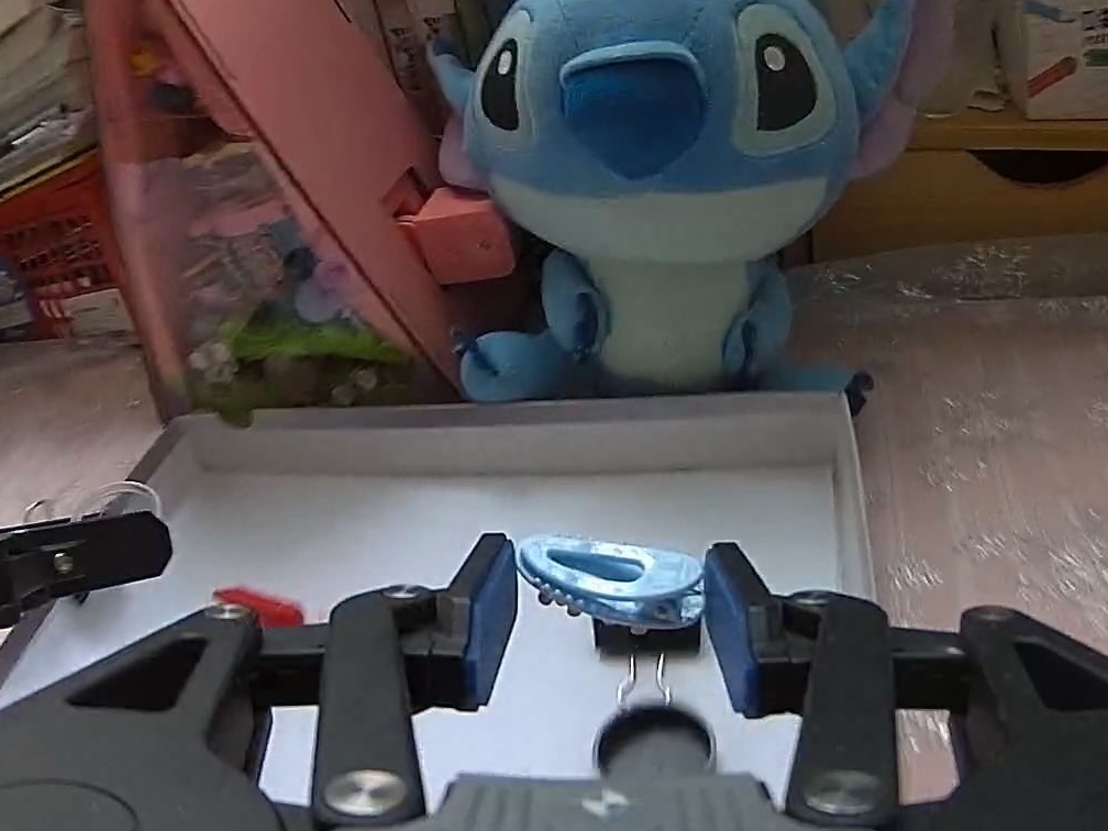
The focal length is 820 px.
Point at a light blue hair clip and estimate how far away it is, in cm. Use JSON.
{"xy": [560, 561], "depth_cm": 15.2}
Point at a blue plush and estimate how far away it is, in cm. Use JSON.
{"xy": [663, 109], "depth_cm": 25.0}
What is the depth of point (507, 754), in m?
0.222
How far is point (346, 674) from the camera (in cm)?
7.5
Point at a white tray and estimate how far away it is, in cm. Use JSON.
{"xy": [316, 506], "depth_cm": 33.0}
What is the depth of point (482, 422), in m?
0.316
